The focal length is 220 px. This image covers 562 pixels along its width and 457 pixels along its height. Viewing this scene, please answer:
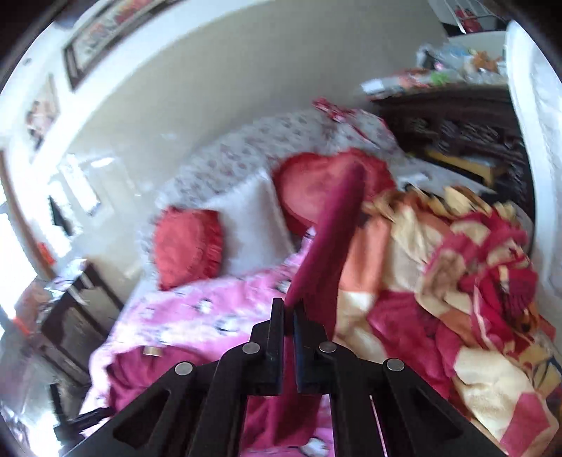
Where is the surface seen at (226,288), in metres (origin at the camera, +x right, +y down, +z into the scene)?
(-0.118, 0.081, 0.439)

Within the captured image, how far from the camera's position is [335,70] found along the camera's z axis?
87.2 centimetres

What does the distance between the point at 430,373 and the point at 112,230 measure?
1783mm

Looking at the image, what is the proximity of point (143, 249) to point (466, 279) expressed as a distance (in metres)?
1.198

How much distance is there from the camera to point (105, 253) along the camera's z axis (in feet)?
4.296

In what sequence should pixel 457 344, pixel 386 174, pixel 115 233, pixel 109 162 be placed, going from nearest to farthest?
1. pixel 457 344
2. pixel 386 174
3. pixel 109 162
4. pixel 115 233

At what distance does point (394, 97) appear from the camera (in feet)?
2.309

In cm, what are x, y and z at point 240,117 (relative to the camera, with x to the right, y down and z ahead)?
(-22.1, -69.7, 98.1)

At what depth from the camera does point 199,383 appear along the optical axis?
62mm

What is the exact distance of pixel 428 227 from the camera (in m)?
0.289

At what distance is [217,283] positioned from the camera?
47.7 centimetres

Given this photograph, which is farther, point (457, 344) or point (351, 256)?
point (351, 256)

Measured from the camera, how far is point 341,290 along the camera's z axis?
1.115 feet

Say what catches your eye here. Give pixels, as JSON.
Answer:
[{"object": "dark wooden headboard", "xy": [463, 141]}]

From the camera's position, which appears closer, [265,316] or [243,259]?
[265,316]

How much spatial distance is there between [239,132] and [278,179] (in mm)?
286

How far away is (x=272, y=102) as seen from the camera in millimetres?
957

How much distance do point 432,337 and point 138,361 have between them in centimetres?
53.9
